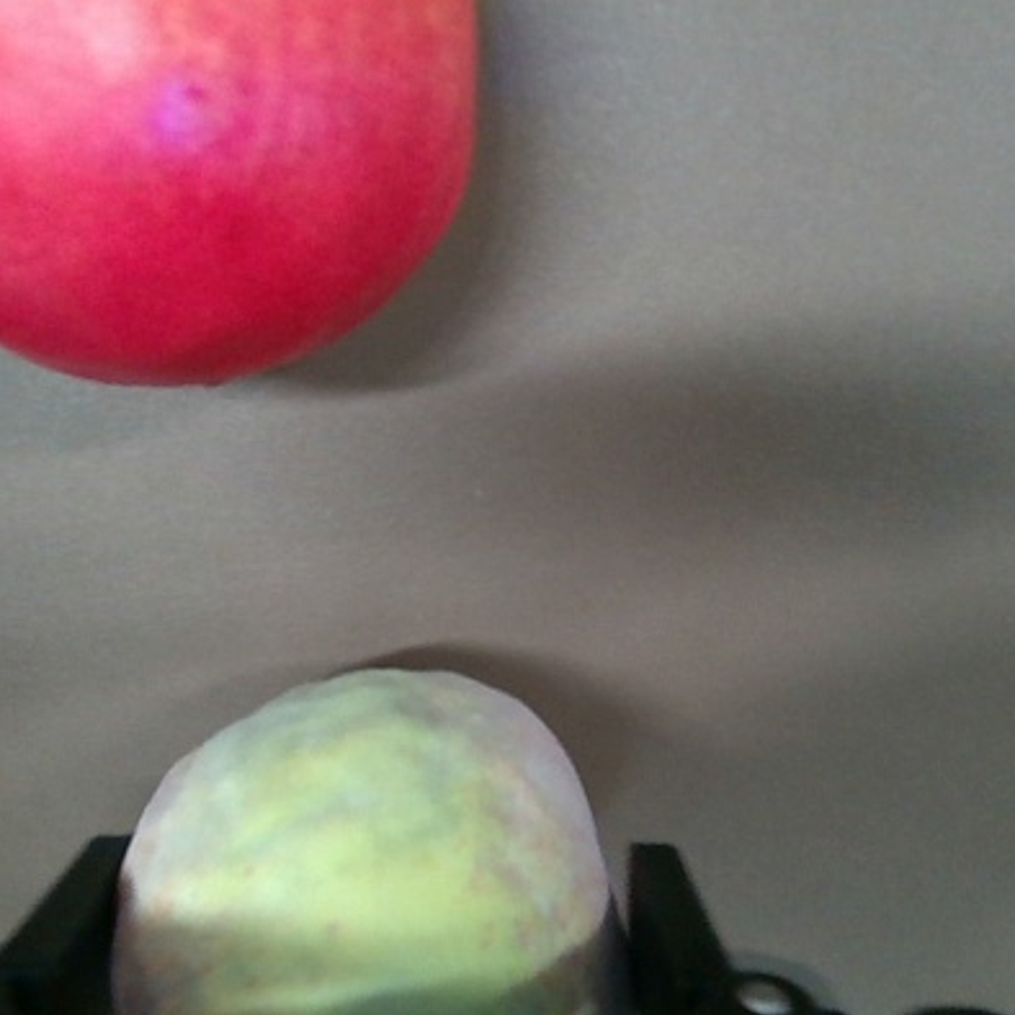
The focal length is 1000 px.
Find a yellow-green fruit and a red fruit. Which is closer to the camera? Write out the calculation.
Yellow-green fruit: at (367, 939), depth: about 11.7 cm
Red fruit: at (155, 132), depth: about 9.0 cm
Compare the depths: 9.0 < 11.7
Closer to the camera: red fruit
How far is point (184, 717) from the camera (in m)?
0.178
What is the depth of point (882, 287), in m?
0.151
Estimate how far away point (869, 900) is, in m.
0.172
